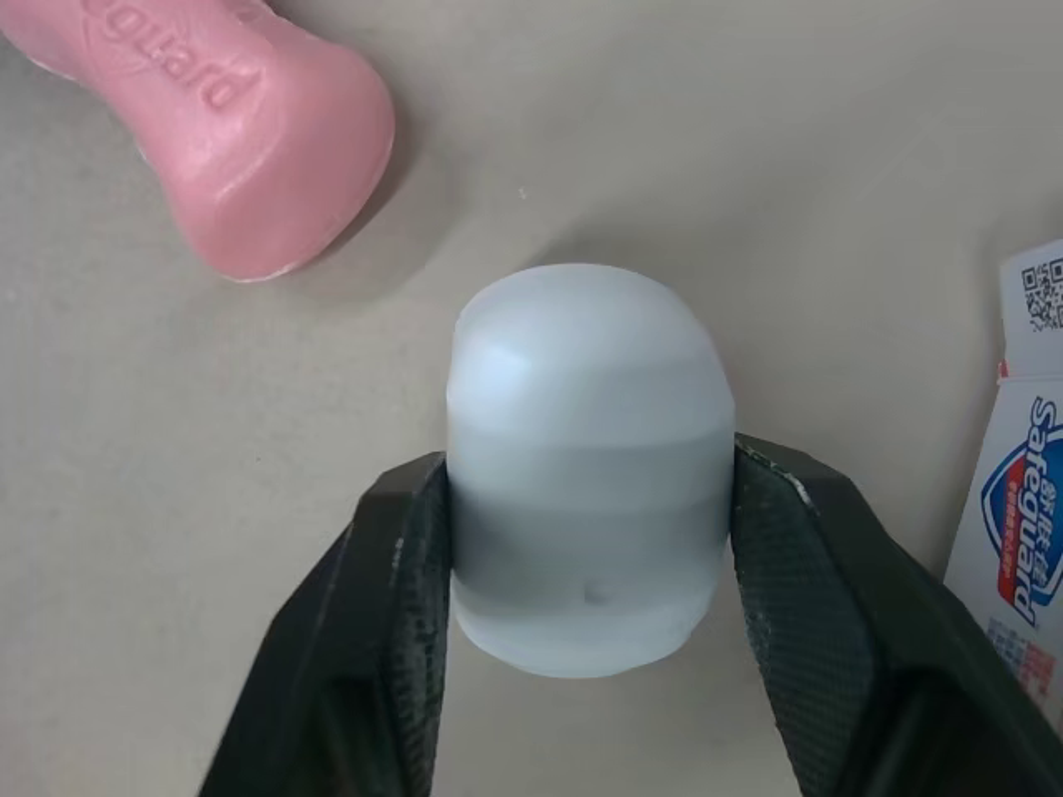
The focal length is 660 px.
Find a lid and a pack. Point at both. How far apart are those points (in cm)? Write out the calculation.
Lid: at (592, 414), depth ≈ 8.3 cm
Pack: at (1025, 450), depth ≈ 9.9 cm
Offset in the image plane ≈ 6.8 cm
Depth offset = 9.9 − 8.3 = 1.6 cm
Total distance = √(offset in the image plane² + depth offset²) = √(6.8² + 1.6²) = 7.0 cm
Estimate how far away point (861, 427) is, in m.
0.103
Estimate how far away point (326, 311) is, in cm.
12.5
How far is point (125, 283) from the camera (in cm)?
13.3
